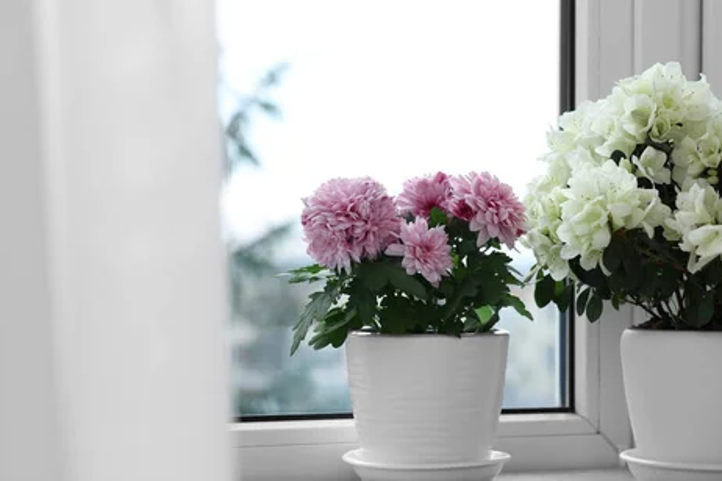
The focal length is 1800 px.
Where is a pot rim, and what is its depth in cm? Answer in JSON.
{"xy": [432, 334], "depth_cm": 150.1}
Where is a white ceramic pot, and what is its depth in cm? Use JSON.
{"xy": [427, 395], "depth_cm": 149.8}
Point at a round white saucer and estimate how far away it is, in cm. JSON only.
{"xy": [427, 475], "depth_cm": 150.5}
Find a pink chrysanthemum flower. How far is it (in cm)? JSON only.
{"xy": [349, 222], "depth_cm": 147.8}
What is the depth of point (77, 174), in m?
0.993
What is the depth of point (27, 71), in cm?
97.8
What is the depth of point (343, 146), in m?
1.653
